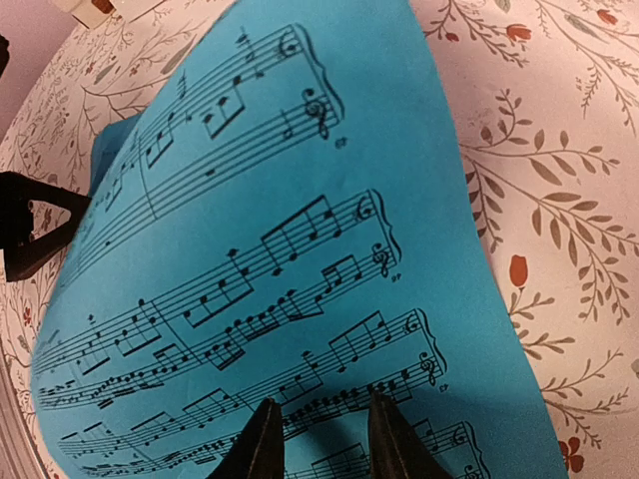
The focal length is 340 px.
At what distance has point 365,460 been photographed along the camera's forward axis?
9.5cm

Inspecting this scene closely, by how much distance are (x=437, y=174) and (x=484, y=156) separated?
24 millimetres

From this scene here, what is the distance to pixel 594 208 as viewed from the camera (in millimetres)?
86

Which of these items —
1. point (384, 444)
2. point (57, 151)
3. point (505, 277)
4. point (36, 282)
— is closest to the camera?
point (384, 444)

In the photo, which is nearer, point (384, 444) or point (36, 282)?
point (384, 444)

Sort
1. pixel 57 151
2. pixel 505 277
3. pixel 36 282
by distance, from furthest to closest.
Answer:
pixel 57 151, pixel 36 282, pixel 505 277

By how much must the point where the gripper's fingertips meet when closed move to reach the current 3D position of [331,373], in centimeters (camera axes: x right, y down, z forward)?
(0.2, -0.9, 0.9)

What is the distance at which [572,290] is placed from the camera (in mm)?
84

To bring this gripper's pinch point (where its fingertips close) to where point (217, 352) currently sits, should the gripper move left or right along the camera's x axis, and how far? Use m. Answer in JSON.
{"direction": "left", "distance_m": 0.033}

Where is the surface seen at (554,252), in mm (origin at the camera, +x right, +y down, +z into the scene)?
(72, 5, 88)

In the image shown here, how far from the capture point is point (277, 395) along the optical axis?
105mm

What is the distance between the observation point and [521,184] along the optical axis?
0.320 feet

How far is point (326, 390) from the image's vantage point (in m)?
0.103

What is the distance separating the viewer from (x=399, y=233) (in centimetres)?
9.6

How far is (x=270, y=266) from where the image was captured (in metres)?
0.093

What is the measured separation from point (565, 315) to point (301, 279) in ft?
0.266

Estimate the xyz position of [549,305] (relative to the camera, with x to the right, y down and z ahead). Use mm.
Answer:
(69, 21, 85)

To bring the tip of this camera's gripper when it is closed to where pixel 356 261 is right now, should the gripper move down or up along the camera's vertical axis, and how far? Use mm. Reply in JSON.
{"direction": "up", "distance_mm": 45}

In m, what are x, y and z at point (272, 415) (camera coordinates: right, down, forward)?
(-0.013, 0.047, 0.082)

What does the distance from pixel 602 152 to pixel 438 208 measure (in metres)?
0.067

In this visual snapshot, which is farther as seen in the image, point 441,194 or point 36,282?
point 36,282

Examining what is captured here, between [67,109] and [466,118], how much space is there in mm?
338

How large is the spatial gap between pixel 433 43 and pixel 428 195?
0.077m

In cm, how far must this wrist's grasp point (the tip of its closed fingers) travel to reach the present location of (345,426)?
1.4

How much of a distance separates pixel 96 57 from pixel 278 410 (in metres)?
0.361

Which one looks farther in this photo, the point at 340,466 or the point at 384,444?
the point at 340,466

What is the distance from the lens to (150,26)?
0.744ft
